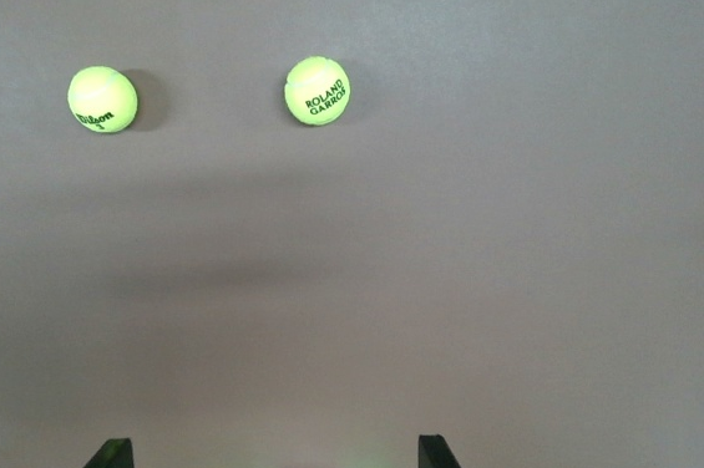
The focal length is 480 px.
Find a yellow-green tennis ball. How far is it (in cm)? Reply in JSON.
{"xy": [101, 97], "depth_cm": 48.7}
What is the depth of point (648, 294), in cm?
60.1
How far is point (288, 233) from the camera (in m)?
0.590
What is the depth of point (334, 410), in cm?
67.1
